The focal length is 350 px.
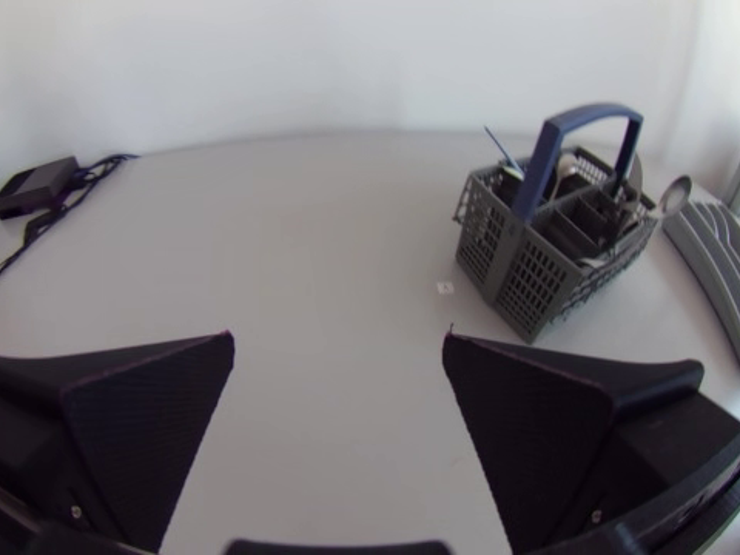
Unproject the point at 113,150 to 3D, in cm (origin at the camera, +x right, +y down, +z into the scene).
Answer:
(-54.2, -26.4, 55.9)

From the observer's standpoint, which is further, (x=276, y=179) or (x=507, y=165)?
(x=276, y=179)

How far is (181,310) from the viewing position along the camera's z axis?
0.348 m

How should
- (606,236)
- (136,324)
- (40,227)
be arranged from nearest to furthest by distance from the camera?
(606,236), (136,324), (40,227)

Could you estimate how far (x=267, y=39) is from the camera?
18.51 inches

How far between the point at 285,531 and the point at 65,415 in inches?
9.79

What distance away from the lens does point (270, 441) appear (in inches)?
10.47

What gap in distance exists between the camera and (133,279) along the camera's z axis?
372 mm

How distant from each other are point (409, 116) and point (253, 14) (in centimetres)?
34.4

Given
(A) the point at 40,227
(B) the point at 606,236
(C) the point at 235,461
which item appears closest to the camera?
(C) the point at 235,461

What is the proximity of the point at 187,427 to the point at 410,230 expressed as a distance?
1.290 feet

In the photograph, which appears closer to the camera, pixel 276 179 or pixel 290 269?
pixel 290 269

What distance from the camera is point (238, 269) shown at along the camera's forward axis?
392 mm

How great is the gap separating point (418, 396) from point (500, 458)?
226 millimetres

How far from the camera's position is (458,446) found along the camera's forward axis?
0.884ft

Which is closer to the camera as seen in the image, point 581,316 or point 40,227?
point 581,316

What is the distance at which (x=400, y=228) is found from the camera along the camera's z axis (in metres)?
0.446

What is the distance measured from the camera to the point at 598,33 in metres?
0.476

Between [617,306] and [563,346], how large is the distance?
0.120 metres

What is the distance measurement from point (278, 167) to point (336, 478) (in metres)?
0.469

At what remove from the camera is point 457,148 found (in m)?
0.597

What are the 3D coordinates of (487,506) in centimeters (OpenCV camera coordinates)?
(10.1, 18.9, 23.2)

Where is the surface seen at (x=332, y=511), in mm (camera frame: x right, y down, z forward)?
(-25, 185, 230)
